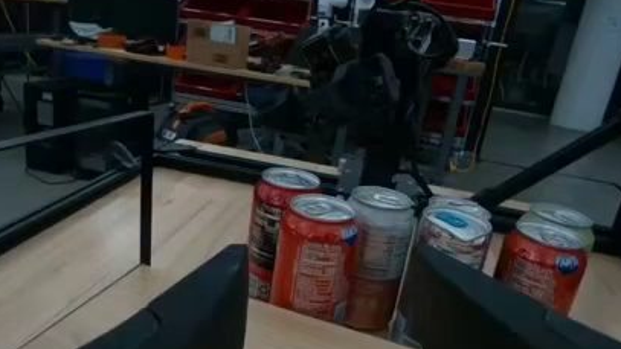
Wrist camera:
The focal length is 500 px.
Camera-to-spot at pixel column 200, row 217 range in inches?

Its depth is about 25.5 in.

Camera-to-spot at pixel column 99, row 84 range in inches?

Its depth is about 115.3 in.

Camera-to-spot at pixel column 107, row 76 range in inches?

Its depth is about 117.2 in.

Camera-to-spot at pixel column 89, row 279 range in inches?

Its depth is about 18.5 in.

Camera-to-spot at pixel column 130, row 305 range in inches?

Its depth is about 14.5 in.

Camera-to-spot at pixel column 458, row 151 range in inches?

Its depth is about 140.9 in.

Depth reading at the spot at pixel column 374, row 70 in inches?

21.4 in from the camera.

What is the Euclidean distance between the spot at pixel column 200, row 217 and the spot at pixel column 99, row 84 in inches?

approx 102.9 in

